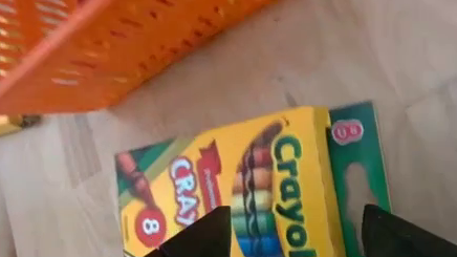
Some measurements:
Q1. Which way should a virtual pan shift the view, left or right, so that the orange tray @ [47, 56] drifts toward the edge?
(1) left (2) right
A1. (2) right

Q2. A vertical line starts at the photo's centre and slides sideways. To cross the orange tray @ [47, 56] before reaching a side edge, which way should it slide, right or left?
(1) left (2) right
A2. (1) left

